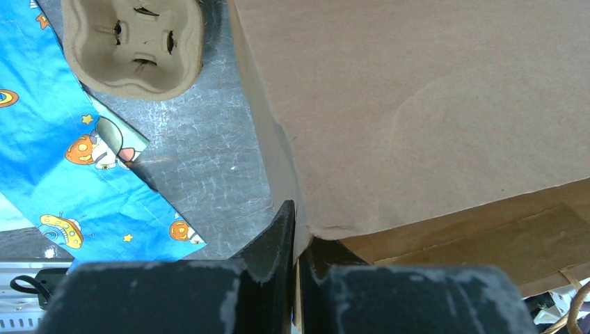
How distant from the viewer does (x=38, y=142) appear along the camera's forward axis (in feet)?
1.069

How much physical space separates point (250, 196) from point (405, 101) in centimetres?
32.2

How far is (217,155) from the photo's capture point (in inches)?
15.61

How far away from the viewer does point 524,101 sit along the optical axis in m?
0.142

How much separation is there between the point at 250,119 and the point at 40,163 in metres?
0.233

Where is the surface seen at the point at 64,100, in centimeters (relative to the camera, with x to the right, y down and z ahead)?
(-25.5, -7.3, 32.2)

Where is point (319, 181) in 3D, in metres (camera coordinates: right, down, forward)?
(0.008, 0.005, 0.117)

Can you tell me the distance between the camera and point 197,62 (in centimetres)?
27.1

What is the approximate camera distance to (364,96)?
0.145 m

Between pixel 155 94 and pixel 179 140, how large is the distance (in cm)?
11.3

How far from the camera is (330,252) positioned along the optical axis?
3.28 inches

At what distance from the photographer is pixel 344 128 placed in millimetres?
134

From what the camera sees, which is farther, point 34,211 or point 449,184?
point 34,211

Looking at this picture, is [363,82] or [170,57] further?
[170,57]

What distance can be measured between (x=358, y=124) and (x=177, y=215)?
0.355 m

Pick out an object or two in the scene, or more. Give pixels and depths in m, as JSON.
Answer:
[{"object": "brown paper bag", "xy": [417, 104], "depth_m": 0.144}]

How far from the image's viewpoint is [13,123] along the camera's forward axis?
31.7 cm

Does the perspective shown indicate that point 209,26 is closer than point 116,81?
No
